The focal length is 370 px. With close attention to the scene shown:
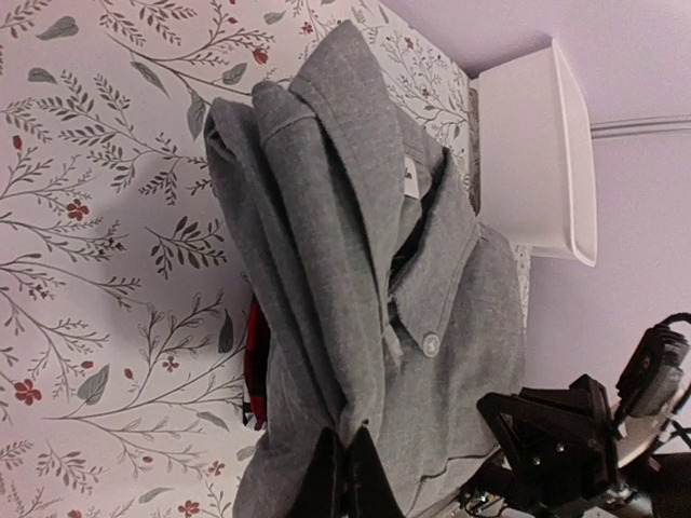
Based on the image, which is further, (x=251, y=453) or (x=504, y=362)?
(x=251, y=453)

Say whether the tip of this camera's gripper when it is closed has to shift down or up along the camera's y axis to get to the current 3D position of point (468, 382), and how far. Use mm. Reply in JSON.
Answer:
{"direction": "down", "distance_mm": 25}

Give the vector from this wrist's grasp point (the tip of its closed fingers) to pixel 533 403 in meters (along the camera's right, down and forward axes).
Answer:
(0.120, 0.042, 0.103)

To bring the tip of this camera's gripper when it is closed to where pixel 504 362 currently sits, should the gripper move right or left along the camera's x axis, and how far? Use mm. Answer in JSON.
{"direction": "right", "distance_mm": 101}

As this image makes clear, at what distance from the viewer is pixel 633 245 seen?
25.33 inches

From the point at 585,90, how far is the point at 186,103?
708 millimetres

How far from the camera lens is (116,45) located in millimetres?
204

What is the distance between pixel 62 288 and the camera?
0.190m

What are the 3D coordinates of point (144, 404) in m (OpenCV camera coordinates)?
(-0.144, 0.109, 0.226)

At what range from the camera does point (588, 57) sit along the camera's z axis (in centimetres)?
46.5

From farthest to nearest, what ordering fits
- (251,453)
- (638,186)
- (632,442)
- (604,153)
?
(604,153) > (638,186) > (251,453) > (632,442)

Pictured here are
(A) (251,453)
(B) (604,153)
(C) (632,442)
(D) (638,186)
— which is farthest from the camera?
(B) (604,153)

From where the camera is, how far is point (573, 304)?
0.737 meters

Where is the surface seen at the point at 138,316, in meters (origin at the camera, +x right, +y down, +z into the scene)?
(-0.141, 0.043, 0.227)

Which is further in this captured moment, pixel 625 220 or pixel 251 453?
pixel 625 220

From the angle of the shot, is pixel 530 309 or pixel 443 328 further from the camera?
pixel 530 309

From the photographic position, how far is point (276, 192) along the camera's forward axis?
0.302ft

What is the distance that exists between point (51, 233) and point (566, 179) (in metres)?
0.539

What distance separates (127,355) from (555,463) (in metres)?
0.300

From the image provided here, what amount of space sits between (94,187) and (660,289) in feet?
3.090

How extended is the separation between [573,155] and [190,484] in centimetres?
80.5

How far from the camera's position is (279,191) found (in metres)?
0.092

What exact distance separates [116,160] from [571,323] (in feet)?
2.932

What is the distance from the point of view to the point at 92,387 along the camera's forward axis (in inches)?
7.86

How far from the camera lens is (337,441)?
0.083 m

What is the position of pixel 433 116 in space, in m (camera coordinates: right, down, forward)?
(0.128, -0.194, 0.481)

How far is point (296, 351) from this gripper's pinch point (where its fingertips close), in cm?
2.9
